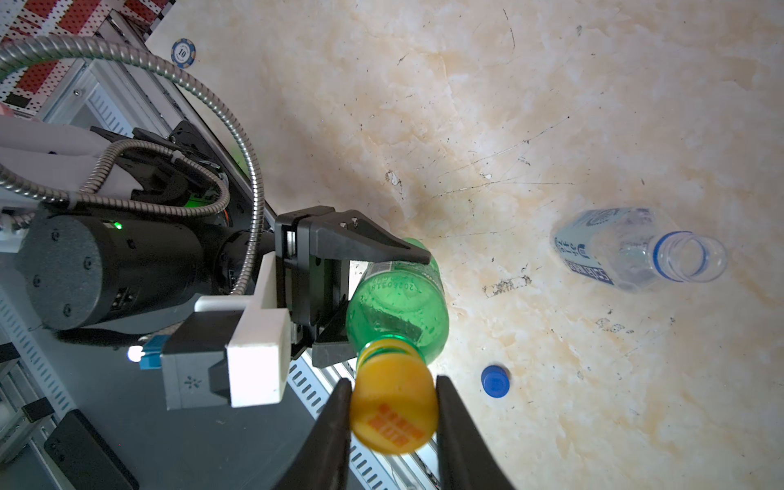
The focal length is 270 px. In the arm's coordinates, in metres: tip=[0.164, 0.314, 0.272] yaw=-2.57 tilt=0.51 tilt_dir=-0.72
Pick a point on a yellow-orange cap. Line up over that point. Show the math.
Yellow-orange cap: pixel (394, 417)
Going straight down, the gripper lands at: (396, 397)
Gap right in the image ≈ 0.001 m
Gap up in the image ≈ 0.002 m
Image right, in the arm's axes = (cos(yaw), sin(yaw)) = (cos(-2.57), sin(-2.57)) = (-0.841, -0.541)
Image up, in the arm's axes = (-sin(yaw), cos(yaw)) = (0.541, -0.841)
Move = gap right * image right + gap up * image up = 0.001 * (-0.841, -0.541) + 0.002 * (0.541, -0.841) = (0.000, -0.002) m
Target = tip + move = (0.164, 0.314) + (0.000, -0.002) = (0.164, 0.312) m
Distance to move = sqrt(0.000^2 + (-0.002)^2) = 0.002 m
Lined up already (within 0.02 m)? 0.002 < 0.02, so yes
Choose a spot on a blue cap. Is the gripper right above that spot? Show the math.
Blue cap: pixel (495, 381)
Going straight down, the gripper lands at: (396, 397)
Gap right in the image ≈ 0.083 m
Gap up in the image ≈ -0.100 m, ignoring height (the point only appears above the landing spot because of the viewpoint)
Image right, in the arm's axes = (cos(yaw), sin(yaw)) = (cos(-2.57), sin(-2.57)) = (-0.841, -0.541)
Image up, in the arm's axes = (-sin(yaw), cos(yaw)) = (0.541, -0.841)
Move = gap right * image right + gap up * image up = 0.083 * (-0.841, -0.541) + (-0.100) * (0.541, -0.841) = (-0.124, 0.039) m
Target = tip + move = (0.164, 0.314) + (-0.124, 0.039) = (0.040, 0.353) m
Distance to move = sqrt((-0.124)^2 + 0.039^2) = 0.130 m
Lined up (within 0.02 m)? 0.130 >= 0.02, so no
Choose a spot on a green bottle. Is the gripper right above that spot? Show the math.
Green bottle: pixel (398, 309)
Going straight down, the gripper lands at: (396, 397)
Gap right in the image ≈ -0.007 m
Gap up in the image ≈ 0.019 m
Image right, in the arm's axes = (cos(yaw), sin(yaw)) = (cos(-2.57), sin(-2.57)) = (-0.841, -0.541)
Image up, in the arm's axes = (-sin(yaw), cos(yaw)) = (0.541, -0.841)
Move = gap right * image right + gap up * image up = -0.007 * (-0.841, -0.541) + 0.019 * (0.541, -0.841) = (0.016, -0.012) m
Target = tip + move = (0.164, 0.314) + (0.016, -0.012) = (0.180, 0.302) m
Distance to move = sqrt(0.016^2 + (-0.012)^2) = 0.02000 m
Lined up (within 0.02 m)? 0.02000 >= 0.02, so no
